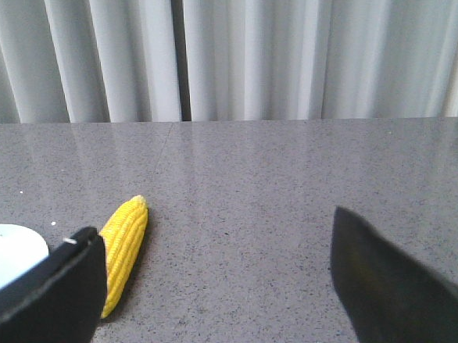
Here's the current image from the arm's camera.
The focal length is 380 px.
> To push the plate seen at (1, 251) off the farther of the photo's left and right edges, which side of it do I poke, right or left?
left
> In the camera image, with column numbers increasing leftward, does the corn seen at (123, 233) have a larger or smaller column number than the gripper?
larger
